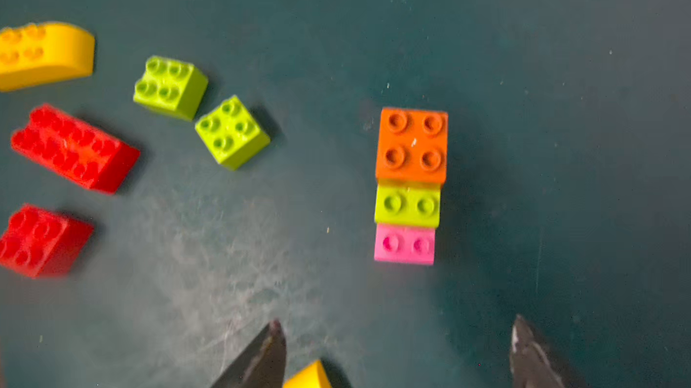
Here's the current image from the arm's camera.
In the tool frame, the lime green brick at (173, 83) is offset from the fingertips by 15cm to the left, 3cm up and 17cm forward.
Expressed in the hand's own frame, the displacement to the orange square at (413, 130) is 1cm to the right, 3cm up and 8cm forward.
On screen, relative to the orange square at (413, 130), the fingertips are lower.
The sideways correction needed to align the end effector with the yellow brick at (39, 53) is 26cm to the left.
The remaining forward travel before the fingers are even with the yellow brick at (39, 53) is 18cm.
